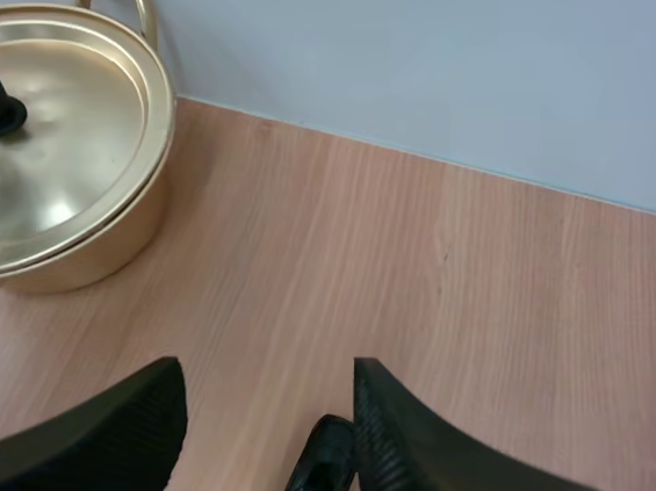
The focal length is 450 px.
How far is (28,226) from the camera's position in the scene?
198 mm

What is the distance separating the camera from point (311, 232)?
0.944ft

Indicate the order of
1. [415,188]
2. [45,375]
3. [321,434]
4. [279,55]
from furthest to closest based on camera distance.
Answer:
[415,188] → [279,55] → [45,375] → [321,434]

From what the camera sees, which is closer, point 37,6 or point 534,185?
point 37,6

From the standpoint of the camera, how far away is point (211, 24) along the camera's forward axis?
269 mm

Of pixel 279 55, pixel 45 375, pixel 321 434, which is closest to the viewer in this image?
pixel 321 434

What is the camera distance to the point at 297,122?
1.069 feet

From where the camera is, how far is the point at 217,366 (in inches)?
9.72

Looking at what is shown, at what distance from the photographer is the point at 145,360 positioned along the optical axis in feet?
0.806

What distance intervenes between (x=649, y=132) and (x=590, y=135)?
0.094 feet

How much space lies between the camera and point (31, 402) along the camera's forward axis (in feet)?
0.763

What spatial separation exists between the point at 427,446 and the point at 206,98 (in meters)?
0.309

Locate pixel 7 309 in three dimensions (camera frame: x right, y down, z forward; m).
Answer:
(-0.186, 0.037, 0.254)

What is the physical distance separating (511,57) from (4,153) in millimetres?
258

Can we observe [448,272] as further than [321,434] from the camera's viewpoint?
Yes

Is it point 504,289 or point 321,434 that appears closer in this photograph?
point 321,434

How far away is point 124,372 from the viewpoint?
24.3 cm

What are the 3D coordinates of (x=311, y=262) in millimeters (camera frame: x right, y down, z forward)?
(-10, 11, 278)

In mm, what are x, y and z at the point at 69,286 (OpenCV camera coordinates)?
(-147, 23, 250)

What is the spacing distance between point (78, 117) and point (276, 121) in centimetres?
13.7

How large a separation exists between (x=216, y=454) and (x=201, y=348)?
56 mm

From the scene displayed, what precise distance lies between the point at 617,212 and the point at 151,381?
317 mm

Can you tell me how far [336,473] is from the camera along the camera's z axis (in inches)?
8.17
